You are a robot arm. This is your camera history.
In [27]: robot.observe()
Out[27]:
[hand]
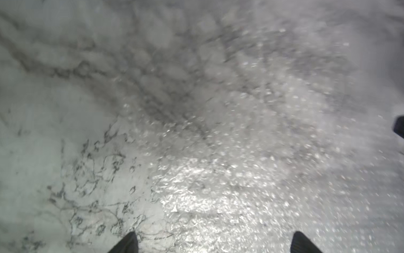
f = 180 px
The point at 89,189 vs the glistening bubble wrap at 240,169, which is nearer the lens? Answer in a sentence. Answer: The point at 89,189 is the nearer one.
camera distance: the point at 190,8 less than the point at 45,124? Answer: no
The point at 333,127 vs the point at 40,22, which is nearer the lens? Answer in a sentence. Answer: It's the point at 40,22.
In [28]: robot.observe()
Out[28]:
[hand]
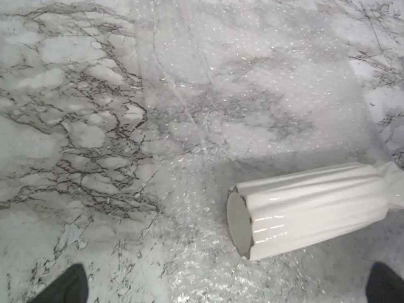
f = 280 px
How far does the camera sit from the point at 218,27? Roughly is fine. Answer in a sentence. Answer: Its depth is about 13 inches.
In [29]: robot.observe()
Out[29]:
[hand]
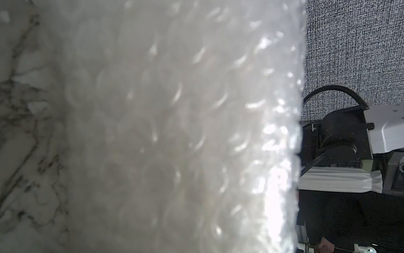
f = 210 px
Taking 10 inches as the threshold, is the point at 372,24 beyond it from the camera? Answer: yes
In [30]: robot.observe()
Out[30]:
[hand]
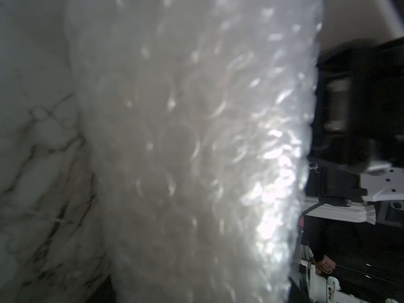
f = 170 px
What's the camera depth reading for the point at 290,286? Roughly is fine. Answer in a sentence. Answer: The point at 290,286 sits about 3 inches away.
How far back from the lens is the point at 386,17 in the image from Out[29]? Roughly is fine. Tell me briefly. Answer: Around 22 inches.
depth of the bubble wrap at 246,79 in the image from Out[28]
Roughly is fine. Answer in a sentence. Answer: The camera is 13 inches from the bubble wrap at 246,79 in the image from Out[28].
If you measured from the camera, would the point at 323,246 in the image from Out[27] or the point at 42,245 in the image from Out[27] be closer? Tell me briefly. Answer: Closer: the point at 42,245 in the image from Out[27]
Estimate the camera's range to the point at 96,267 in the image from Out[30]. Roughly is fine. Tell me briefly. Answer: 3 inches.
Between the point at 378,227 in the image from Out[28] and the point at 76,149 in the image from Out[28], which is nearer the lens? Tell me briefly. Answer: the point at 76,149 in the image from Out[28]
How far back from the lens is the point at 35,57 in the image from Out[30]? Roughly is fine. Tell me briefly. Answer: Close to 2 inches.
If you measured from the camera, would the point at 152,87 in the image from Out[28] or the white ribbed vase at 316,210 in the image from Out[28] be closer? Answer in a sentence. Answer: The white ribbed vase at 316,210 in the image from Out[28] is nearer the lens.
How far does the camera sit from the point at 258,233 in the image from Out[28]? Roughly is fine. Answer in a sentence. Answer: It's roughly 8 inches from the lens.
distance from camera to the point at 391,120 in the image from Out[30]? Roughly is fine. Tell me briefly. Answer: Around 3 inches.
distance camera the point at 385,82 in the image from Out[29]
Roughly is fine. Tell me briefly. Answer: 25 inches.
